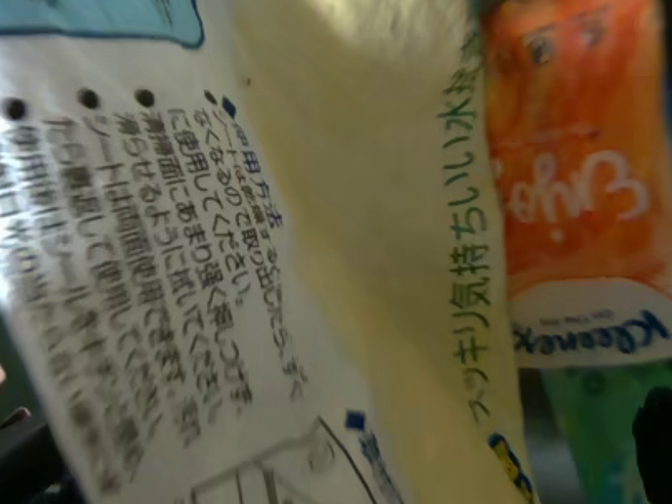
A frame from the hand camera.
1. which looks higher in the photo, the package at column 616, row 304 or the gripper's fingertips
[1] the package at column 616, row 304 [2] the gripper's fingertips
1
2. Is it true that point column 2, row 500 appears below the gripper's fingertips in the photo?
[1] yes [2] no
1
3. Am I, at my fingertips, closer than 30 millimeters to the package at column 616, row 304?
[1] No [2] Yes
1
